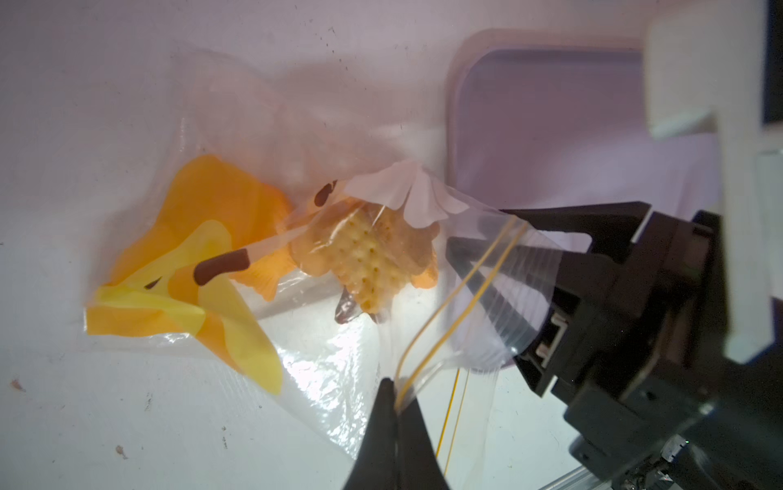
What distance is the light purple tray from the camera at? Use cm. Approx. 19.8 centimeters.
